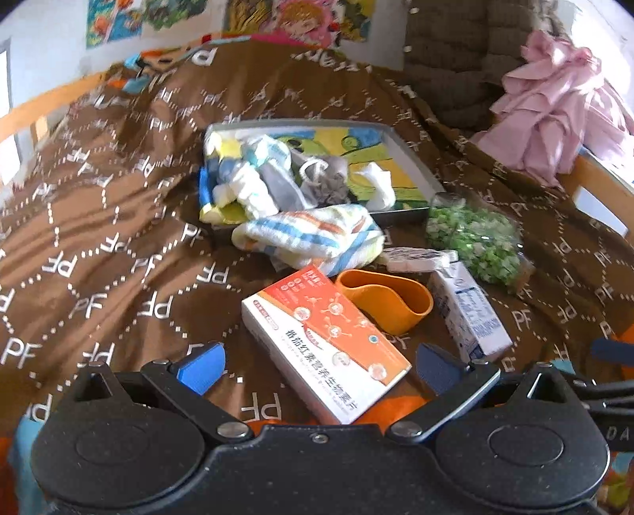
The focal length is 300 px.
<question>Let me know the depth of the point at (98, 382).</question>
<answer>71 millimeters</answer>
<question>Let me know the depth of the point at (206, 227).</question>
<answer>328 millimeters</answer>
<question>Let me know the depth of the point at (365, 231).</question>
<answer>326 millimeters</answer>
